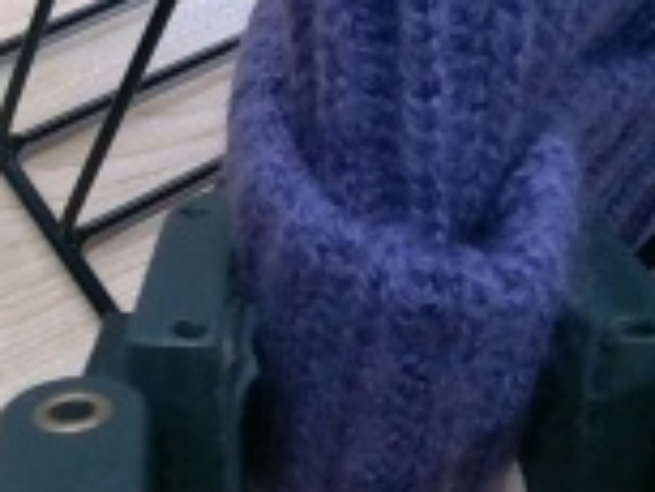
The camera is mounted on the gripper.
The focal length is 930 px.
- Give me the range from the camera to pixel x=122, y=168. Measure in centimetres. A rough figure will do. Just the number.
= 22
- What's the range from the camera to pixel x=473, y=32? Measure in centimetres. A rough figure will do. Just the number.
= 7
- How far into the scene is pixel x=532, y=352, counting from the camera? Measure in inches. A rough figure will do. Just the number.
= 3
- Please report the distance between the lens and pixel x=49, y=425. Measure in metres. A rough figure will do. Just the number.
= 0.07
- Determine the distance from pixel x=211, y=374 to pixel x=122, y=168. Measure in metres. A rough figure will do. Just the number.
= 0.16
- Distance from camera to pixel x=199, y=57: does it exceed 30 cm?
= no
